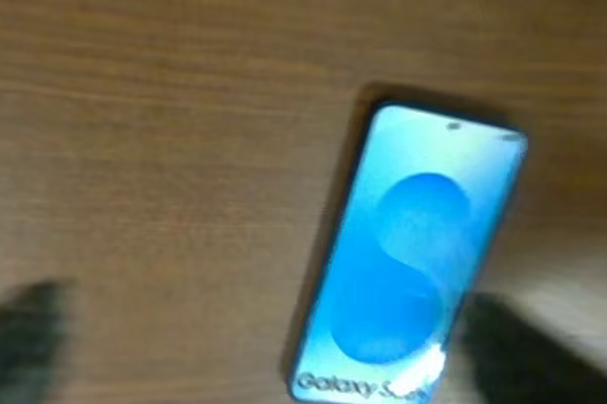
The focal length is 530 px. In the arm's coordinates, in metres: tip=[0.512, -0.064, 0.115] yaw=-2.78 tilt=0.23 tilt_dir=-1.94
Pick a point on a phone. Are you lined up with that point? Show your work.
Phone: at (440, 155)
Where the gripper would land: (220, 125)
Offset right in the picture ≈ 0.095 m
Offset up in the picture ≈ -0.015 m
Picture right, in the arm's axes = (cos(yaw), sin(yaw)) = (cos(-2.78), sin(-2.78)) = (-0.935, -0.354)
Picture up, in the arm's axes = (-sin(yaw), cos(yaw)) = (0.354, -0.935)
Move = offset right × picture right + offset up × picture up = 0.095 × (-0.935, -0.354) + (-0.015) × (0.354, -0.935) = (-0.094, -0.020) m
New position = tip + move = (0.512, -0.064) + (-0.094, -0.020) = (0.418, -0.084) m
Length of the move = √((-0.094)² + (-0.020)²) = 0.096 m
Lined up (within 0.02 m)? 0.096 ≥ 0.02, so no
